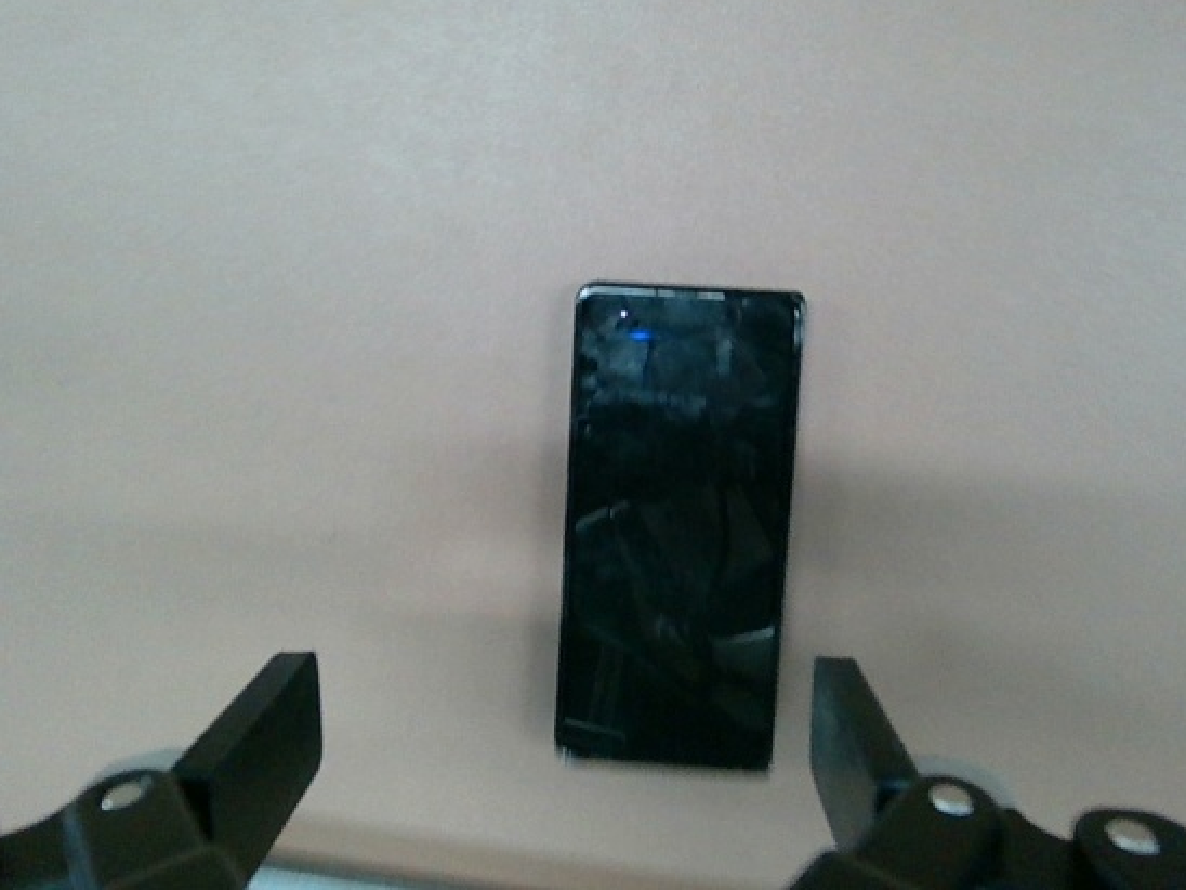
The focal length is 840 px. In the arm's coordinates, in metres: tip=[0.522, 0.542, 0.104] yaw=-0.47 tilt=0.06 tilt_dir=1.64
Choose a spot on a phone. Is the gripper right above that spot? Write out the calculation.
Phone: pixel (682, 382)
Where the gripper would land: (599, 549)
Error right in the image ≈ 0.026 m
Error up in the image ≈ 0.051 m
Image right, in the arm's axes = (cos(yaw), sin(yaw)) = (cos(-0.47), sin(-0.47)) = (0.892, -0.453)
Image up, in the arm's axes = (-sin(yaw), cos(yaw)) = (0.453, 0.892)
Move = error right * image right + error up * image up = 0.026 * (0.892, -0.453) + 0.051 * (0.453, 0.892) = (0.046, 0.034) m
Goal = tip + move = (0.522, 0.542) + (0.046, 0.034) = (0.568, 0.576) m
Length of the move = sqrt(0.046^2 + 0.034^2) = 0.057 m
Lined up (within 0.02 m)? 0.057 >= 0.02, so no
